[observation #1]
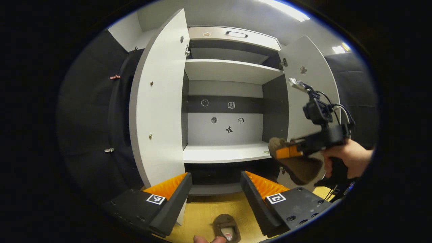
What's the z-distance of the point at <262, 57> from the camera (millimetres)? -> 527
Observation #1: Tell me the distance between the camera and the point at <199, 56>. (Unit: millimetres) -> 573
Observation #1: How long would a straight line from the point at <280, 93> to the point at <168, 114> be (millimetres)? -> 540
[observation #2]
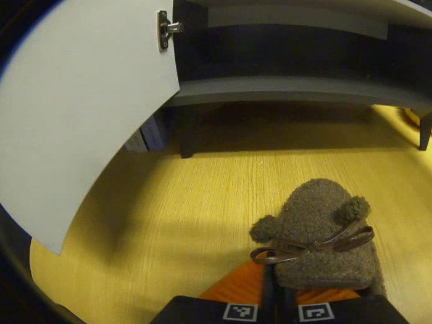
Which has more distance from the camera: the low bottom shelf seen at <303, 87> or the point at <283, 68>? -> point at <283, 68>
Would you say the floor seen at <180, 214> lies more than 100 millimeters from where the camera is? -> Yes
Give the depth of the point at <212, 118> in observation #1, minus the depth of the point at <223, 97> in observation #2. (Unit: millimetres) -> 429
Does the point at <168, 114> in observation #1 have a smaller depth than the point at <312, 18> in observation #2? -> Yes
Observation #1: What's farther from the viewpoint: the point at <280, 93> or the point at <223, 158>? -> point at <280, 93>
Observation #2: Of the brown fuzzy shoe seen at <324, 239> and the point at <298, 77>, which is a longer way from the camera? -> point at <298, 77>
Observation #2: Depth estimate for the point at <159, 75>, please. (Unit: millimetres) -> 209
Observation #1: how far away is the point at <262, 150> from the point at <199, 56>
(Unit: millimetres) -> 733
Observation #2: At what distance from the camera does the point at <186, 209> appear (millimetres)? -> 262
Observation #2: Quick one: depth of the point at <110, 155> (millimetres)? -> 149
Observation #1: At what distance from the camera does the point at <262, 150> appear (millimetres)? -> 493
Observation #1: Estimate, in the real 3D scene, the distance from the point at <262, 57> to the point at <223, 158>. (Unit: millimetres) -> 703
